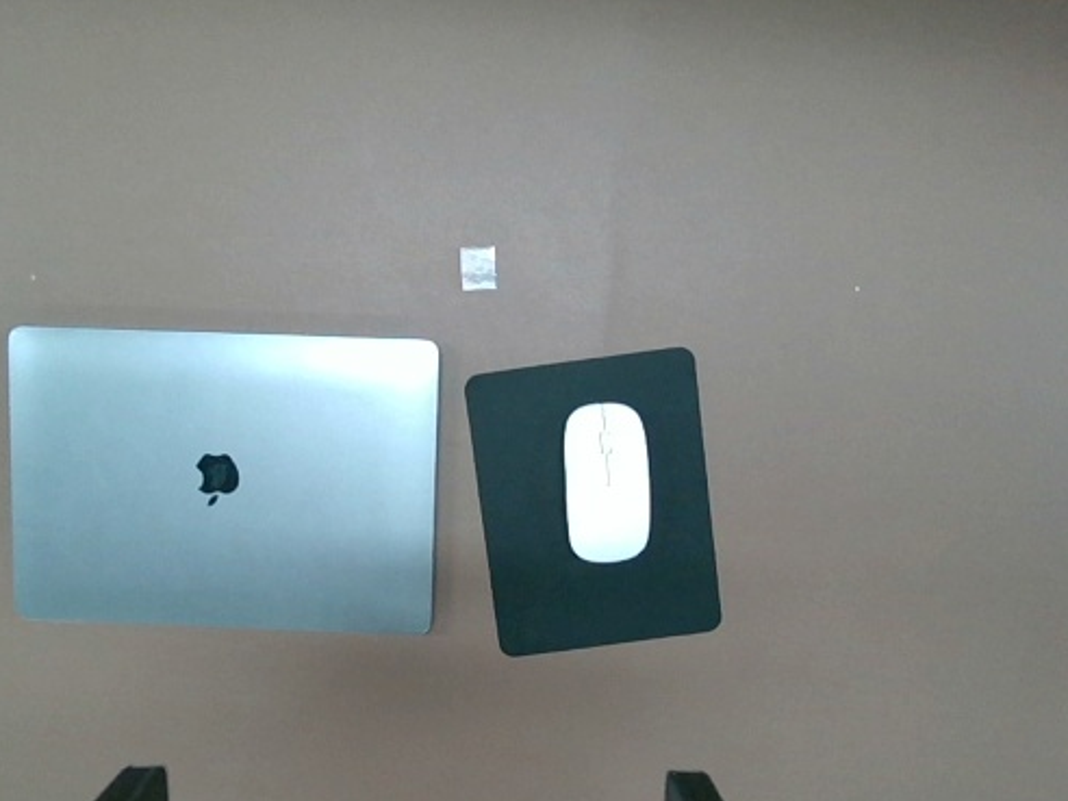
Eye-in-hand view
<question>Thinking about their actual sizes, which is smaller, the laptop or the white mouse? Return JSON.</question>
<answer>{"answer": "white mouse"}</answer>
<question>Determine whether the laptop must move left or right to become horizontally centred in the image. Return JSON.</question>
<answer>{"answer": "right"}</answer>
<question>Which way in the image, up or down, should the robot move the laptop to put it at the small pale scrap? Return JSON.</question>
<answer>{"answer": "up"}</answer>
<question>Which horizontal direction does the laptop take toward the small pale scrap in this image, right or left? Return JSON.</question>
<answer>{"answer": "right"}</answer>
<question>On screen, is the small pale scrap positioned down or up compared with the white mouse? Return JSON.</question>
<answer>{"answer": "up"}</answer>
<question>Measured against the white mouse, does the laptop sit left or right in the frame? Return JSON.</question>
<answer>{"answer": "left"}</answer>
